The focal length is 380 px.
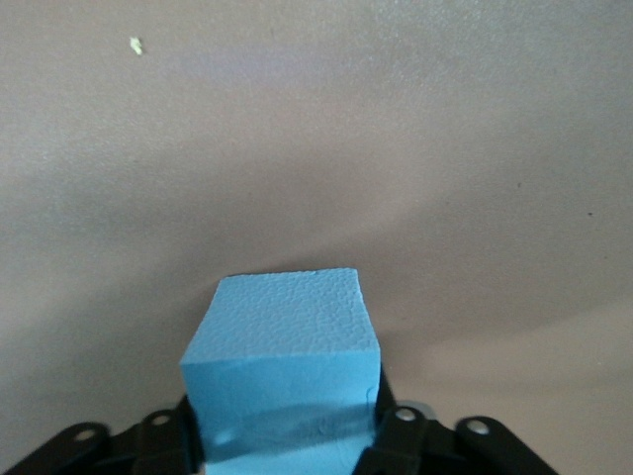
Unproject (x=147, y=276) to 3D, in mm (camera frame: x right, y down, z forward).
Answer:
(-74, 16, 166)

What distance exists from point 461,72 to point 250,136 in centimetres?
8.3

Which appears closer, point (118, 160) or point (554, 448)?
point (118, 160)

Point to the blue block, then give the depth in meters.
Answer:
(282, 346), 0.117 meters

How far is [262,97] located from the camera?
144 mm

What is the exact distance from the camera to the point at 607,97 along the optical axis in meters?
0.146

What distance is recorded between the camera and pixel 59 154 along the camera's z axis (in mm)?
148

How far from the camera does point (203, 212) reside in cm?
15.7

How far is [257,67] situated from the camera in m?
0.140

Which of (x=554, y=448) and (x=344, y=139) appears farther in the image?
(x=554, y=448)

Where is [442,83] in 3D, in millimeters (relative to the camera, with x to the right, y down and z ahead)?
(47, -58, 143)

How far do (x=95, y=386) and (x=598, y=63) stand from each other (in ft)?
0.838

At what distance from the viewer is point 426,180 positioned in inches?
6.11

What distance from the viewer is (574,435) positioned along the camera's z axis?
0.202 metres

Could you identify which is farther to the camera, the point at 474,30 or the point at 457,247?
the point at 457,247

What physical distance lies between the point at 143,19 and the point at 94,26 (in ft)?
0.059

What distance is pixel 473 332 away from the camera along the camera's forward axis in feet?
0.588

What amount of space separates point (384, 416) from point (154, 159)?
12.5cm
